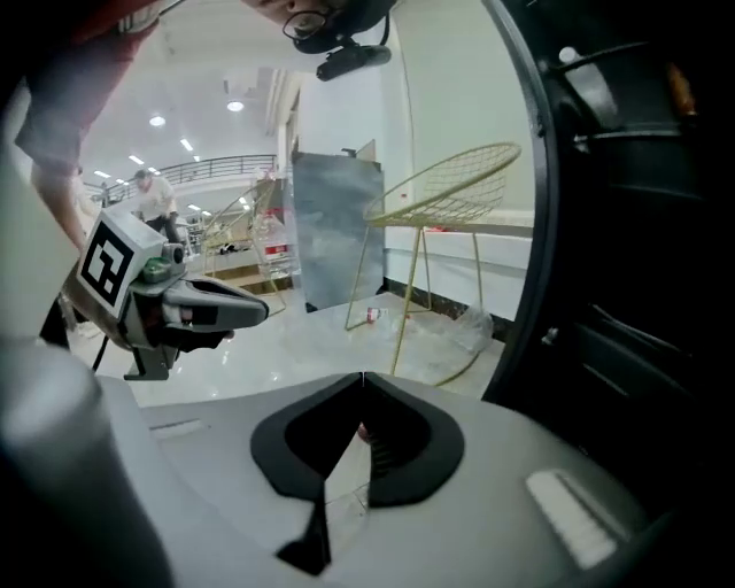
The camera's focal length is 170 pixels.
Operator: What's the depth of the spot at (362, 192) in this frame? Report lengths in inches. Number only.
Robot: 36.5
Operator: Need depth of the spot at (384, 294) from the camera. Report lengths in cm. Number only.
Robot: 119.6
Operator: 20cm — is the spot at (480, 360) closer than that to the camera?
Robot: No.
